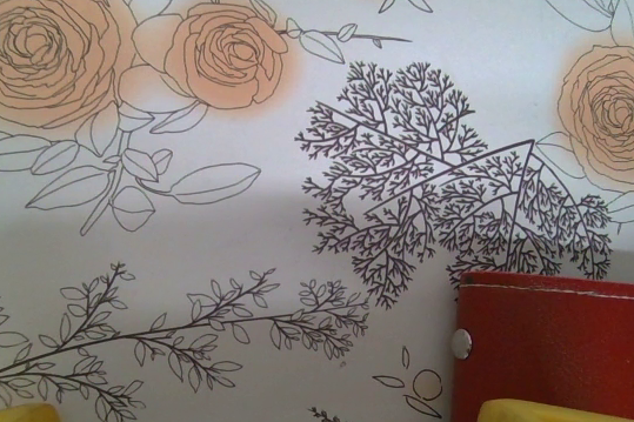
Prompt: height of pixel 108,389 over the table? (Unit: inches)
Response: 0.0

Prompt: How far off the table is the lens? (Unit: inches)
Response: 4.0

